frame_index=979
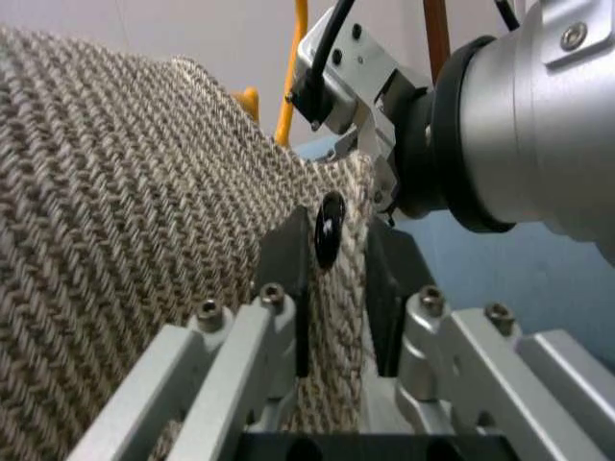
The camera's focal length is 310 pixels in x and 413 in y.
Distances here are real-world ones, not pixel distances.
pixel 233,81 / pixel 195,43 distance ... 100 mm.
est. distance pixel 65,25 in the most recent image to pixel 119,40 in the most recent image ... 101 mm.
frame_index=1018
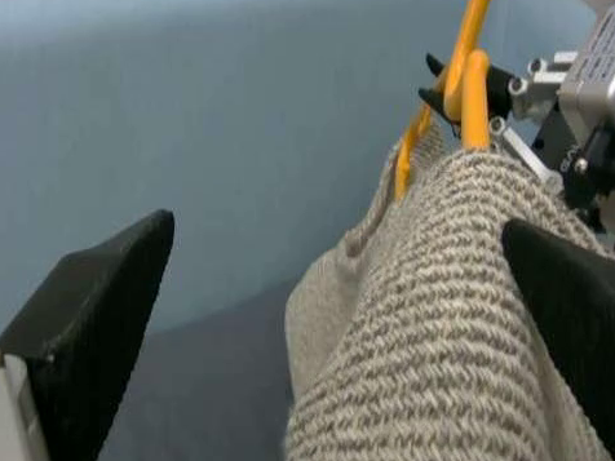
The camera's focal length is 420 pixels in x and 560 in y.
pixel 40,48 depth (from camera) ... 501 mm.
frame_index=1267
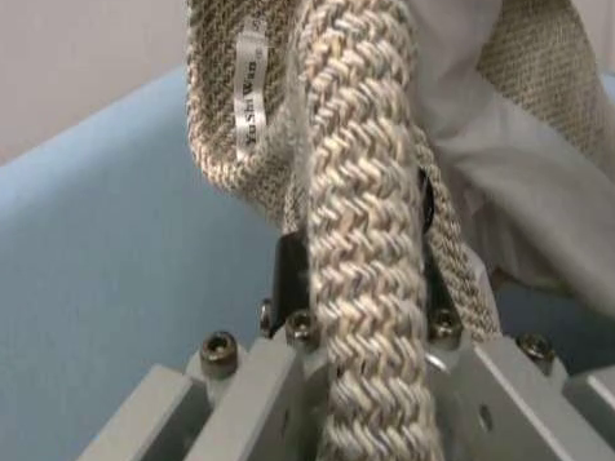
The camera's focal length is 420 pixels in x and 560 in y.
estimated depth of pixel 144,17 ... 659 mm.
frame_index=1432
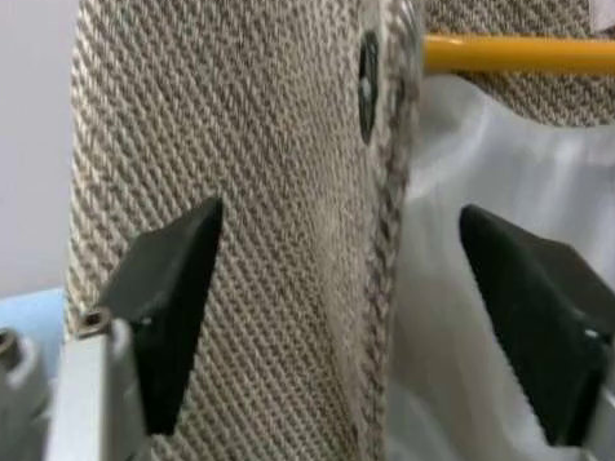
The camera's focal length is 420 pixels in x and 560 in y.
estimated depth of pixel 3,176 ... 586 mm.
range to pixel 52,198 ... 605 mm.
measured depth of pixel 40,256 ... 610 mm.
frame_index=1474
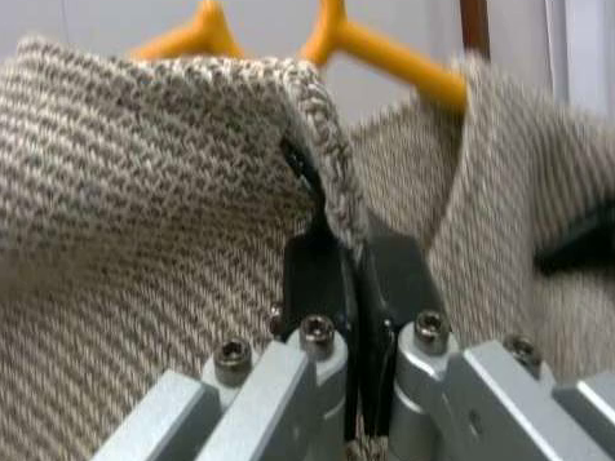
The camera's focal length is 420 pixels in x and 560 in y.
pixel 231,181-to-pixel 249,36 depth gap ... 629 mm.
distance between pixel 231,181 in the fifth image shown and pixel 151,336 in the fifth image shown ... 51 mm.
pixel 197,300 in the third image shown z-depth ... 642 mm.
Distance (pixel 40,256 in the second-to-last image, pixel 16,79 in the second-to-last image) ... 190 mm.
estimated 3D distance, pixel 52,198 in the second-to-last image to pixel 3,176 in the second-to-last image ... 67 mm.
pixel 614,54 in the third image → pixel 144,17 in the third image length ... 947 mm.
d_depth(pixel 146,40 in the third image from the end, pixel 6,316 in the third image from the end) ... 188 mm.
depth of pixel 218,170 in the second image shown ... 639 mm.
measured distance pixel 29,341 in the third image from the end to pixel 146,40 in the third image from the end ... 378 mm.
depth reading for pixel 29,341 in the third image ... 495 mm.
